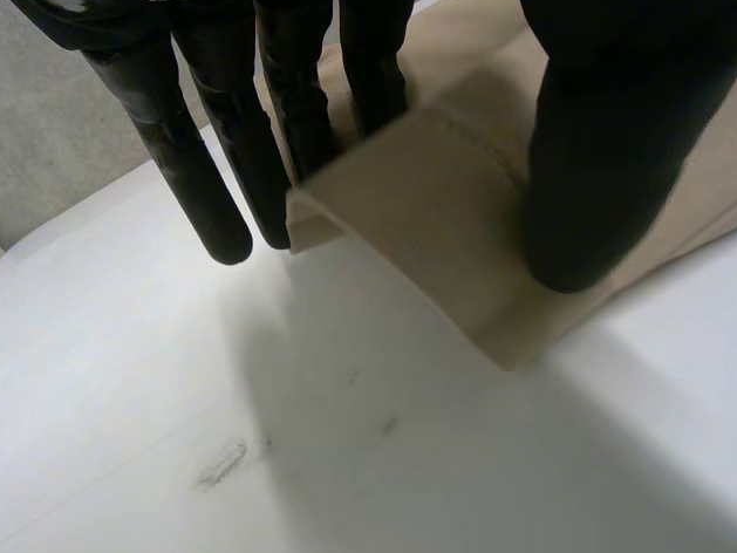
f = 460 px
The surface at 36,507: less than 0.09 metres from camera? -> No
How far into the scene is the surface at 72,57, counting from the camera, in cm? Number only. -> 53.6
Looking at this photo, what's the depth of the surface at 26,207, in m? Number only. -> 0.585
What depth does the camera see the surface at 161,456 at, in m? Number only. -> 0.154
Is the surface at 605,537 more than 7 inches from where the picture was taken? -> No
